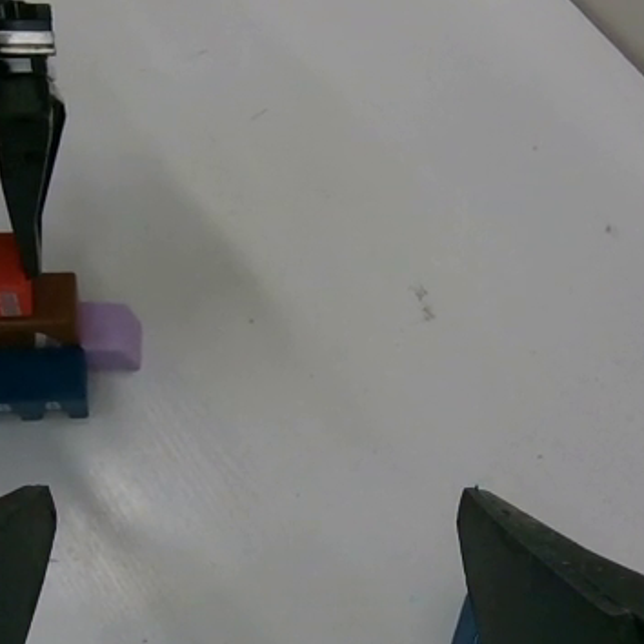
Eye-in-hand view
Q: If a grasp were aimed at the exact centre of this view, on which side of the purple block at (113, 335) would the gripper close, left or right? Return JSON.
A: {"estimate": "right"}
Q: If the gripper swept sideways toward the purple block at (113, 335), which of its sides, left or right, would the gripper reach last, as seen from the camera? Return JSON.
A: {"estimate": "left"}
